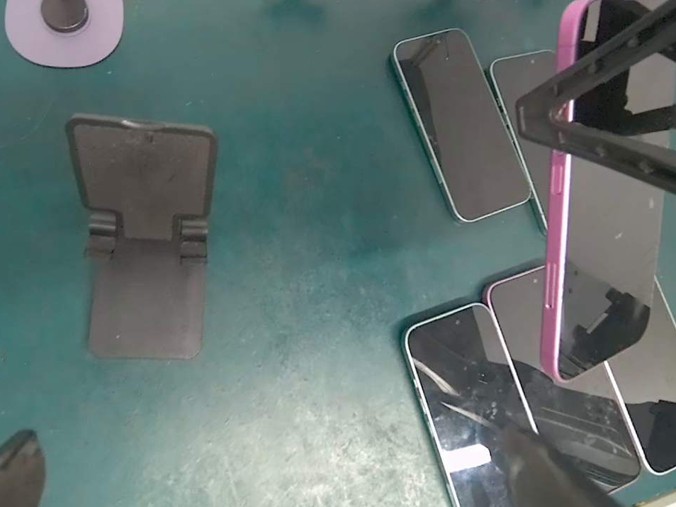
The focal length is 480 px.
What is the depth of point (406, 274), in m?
0.354
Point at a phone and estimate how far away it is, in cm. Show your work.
Location: (471, 149)
Endpoints: (426, 35), (495, 213)
Size in pixels = sqrt((495 - 426)^2 + (213 - 35)^2) = 191 px
True size: about 14.8 cm
Depth = focal length * true size / size in pixels = 480 * 14.8 / 191 = 37.2 cm
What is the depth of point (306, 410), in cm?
31.7
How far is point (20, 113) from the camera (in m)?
0.337
